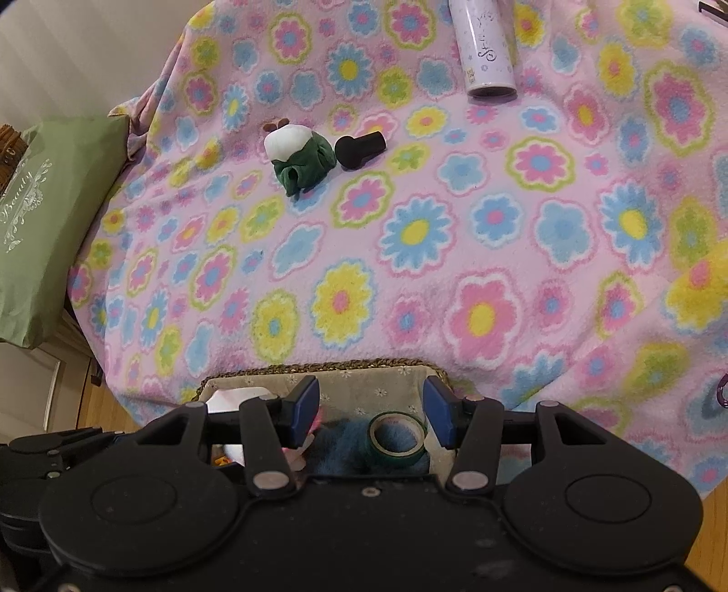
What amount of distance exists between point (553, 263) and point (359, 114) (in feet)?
1.091

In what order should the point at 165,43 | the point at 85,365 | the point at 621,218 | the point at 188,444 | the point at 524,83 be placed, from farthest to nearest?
the point at 85,365, the point at 165,43, the point at 524,83, the point at 621,218, the point at 188,444

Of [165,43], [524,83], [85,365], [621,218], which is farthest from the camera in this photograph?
[85,365]

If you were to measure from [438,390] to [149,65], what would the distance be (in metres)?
0.700

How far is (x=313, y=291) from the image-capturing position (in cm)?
28.7

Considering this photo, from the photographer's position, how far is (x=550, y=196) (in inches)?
9.69

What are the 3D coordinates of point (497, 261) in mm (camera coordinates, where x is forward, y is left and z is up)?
(242, -93, 30)

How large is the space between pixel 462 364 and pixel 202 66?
54.4 cm

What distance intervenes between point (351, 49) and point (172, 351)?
437 mm

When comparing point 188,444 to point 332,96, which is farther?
point 332,96

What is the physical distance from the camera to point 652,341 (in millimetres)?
145

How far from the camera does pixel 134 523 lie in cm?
3.6

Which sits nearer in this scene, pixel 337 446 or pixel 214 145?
pixel 337 446

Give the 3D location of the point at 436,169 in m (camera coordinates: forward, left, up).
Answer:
(0.317, -0.063, 0.132)

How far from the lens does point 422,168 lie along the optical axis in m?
0.326

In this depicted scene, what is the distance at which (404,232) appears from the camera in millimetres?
287

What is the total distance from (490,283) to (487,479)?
0.199 m

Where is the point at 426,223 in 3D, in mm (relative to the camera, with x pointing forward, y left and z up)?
(284, -46, 67)

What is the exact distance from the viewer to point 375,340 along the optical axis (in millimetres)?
258

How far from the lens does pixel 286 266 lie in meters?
0.312

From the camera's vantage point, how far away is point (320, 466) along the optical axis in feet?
0.819

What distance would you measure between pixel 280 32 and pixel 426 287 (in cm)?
41.3

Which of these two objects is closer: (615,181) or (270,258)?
(615,181)
